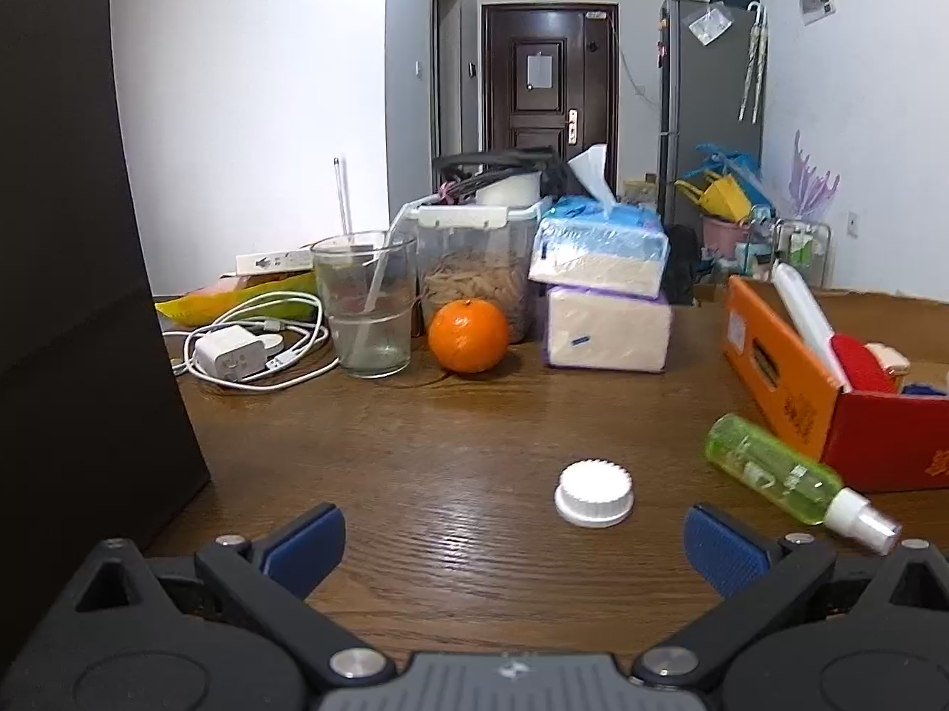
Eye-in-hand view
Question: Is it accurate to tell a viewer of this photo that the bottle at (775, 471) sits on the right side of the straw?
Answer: yes

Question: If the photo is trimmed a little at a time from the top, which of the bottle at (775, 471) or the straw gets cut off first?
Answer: the straw

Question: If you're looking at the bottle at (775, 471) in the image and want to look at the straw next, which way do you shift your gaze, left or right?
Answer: left

